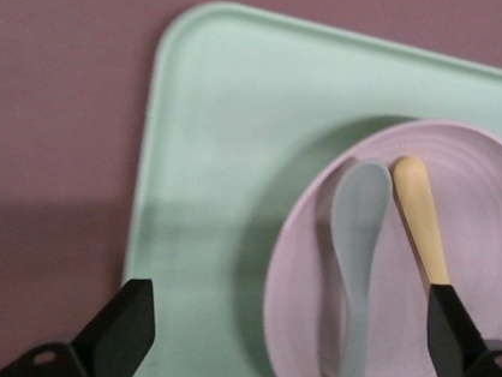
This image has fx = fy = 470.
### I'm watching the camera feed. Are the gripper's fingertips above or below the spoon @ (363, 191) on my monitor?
Below.

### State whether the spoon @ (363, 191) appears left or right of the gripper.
Right.

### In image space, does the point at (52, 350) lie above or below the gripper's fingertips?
Below.

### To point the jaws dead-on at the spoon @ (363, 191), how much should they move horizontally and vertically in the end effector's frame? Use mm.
34 mm to the right and 22 mm up.

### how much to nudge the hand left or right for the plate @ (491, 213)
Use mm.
121 mm to the right.

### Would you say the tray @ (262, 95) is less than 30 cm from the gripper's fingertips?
Yes.

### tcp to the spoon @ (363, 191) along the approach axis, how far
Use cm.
9.6 cm.

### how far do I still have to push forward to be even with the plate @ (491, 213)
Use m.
0.139 m.

